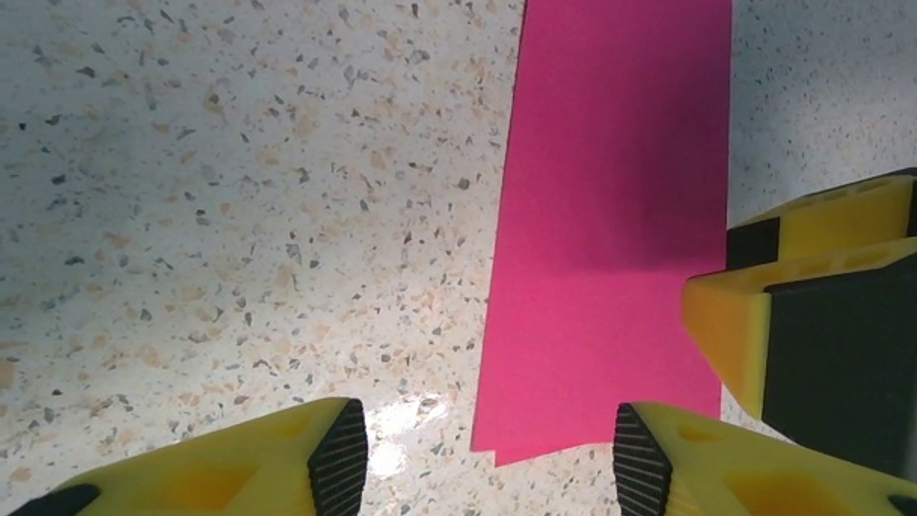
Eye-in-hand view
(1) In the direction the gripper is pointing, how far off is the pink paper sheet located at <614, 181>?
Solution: That'd be 0.119 meters.
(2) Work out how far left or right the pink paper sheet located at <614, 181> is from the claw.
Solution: Approximately 0.042 meters right.
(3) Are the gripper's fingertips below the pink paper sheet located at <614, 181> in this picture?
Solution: Yes.
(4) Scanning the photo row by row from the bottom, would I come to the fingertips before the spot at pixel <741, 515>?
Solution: No.
